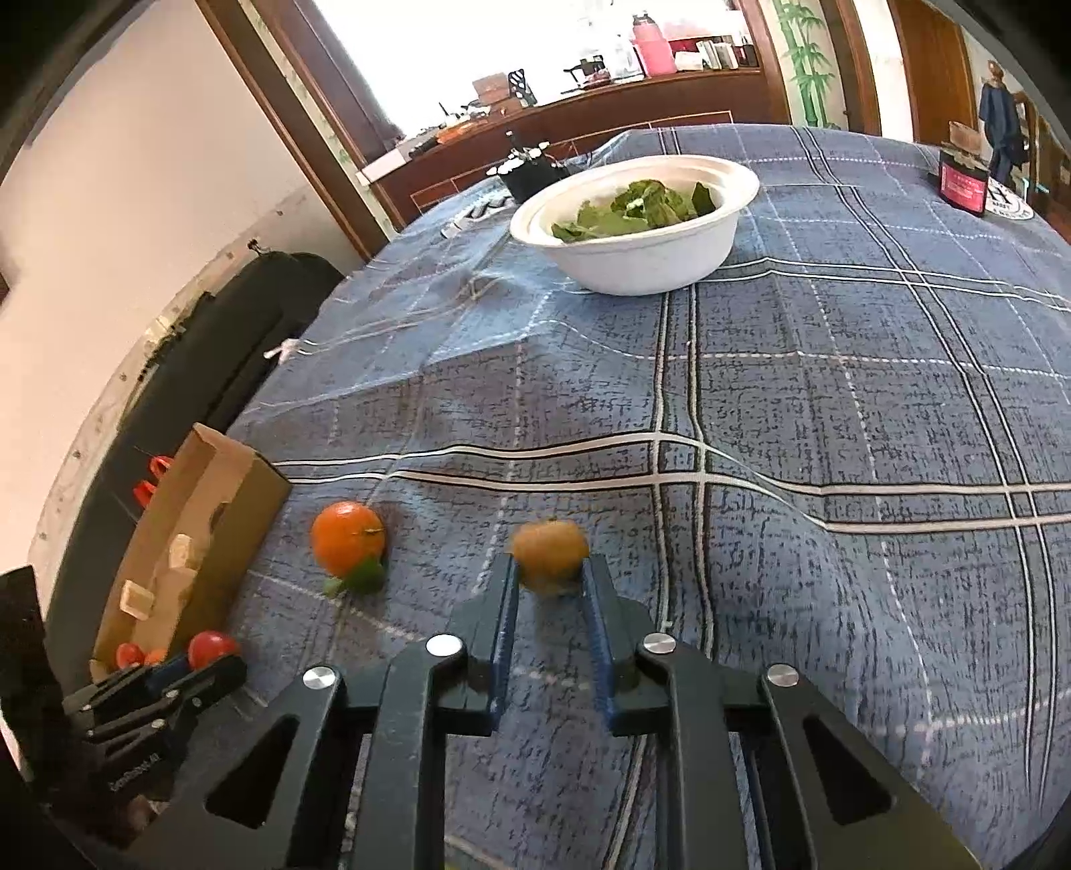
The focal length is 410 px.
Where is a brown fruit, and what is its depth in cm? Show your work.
Location: (551, 554)
Edge pixels: (516, 562), (589, 553)
Span in the image = sqrt((589 - 516)^2 + (562 - 553)^2) = 74 px
Real span ≈ 2.1 cm
Depth = focal length * real span / span in the image = 410 * 2.1 / 74 = 11.6 cm
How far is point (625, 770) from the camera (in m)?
0.094
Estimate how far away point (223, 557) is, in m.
0.196
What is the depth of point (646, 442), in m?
0.133
